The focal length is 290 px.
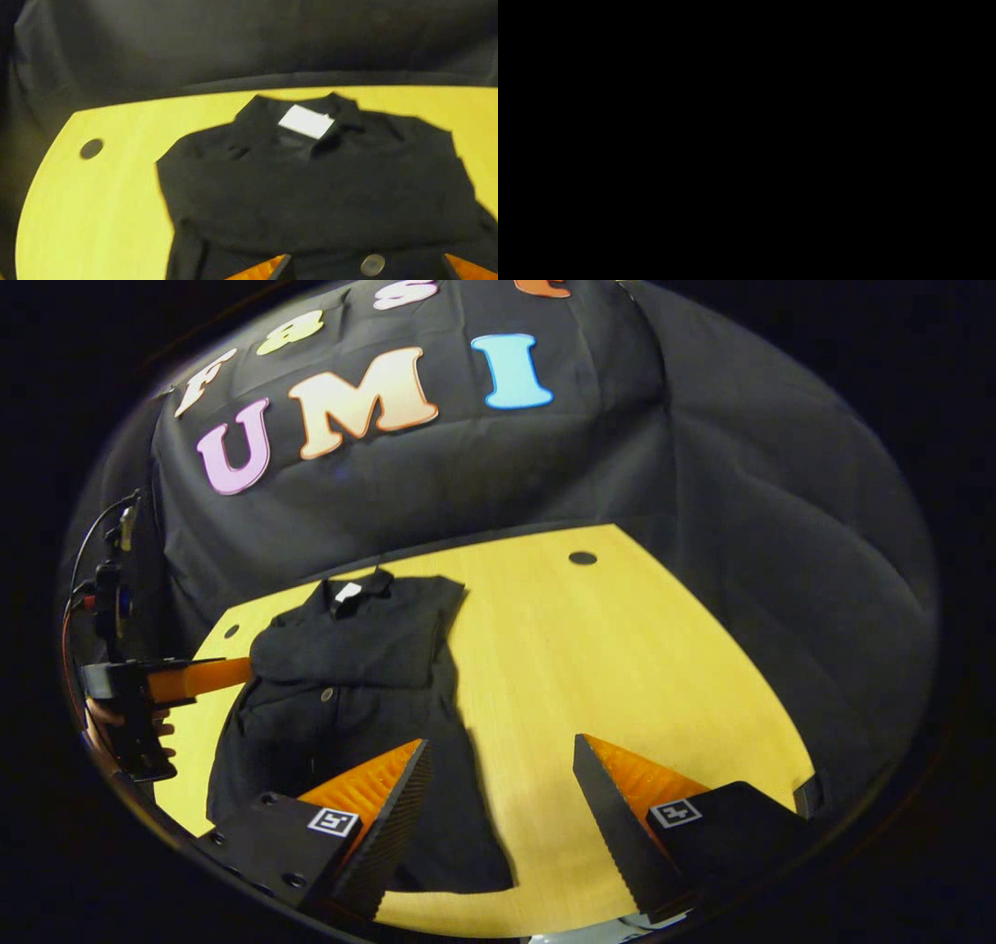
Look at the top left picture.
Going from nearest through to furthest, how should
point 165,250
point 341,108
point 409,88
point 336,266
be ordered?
point 336,266 < point 165,250 < point 341,108 < point 409,88

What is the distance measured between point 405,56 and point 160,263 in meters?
0.67

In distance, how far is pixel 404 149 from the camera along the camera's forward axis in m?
0.31

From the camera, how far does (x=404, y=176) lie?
0.27 meters

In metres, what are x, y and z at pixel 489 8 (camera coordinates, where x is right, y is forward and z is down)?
(0.546, 0.425, -0.400)

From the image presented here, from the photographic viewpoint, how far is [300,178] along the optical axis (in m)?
0.30

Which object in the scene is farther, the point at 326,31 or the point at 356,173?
the point at 326,31

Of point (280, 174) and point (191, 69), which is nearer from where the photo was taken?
point (280, 174)

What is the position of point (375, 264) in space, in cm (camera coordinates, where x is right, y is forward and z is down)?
(10.2, 20.6, 12.8)

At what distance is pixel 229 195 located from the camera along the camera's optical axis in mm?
303

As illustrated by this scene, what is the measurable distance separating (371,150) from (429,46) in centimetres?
44.2

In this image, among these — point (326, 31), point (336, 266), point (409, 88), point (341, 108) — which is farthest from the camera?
point (326, 31)

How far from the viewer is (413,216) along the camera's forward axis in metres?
0.23

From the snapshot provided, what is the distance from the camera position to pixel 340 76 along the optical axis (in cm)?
62.0

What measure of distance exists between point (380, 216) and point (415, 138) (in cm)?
15.8

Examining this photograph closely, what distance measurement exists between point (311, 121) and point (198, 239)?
0.796 ft

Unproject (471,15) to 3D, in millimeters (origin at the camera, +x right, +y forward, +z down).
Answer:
(498, 452, -370)

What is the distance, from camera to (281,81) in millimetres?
640

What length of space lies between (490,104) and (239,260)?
1.788 ft

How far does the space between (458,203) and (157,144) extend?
425 mm

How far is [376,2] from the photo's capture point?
48.7 centimetres

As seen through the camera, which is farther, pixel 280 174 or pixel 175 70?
pixel 175 70

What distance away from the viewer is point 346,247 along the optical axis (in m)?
0.22
